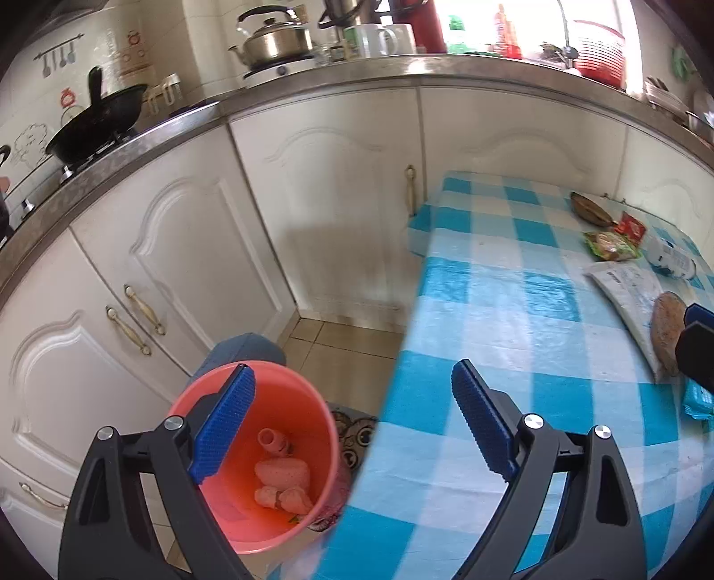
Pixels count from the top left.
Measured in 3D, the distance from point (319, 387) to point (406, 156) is 69 centimeters.
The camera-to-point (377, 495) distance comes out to 12 centimeters.
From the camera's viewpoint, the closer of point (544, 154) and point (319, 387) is point (544, 154).
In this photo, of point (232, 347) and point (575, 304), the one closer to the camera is point (575, 304).
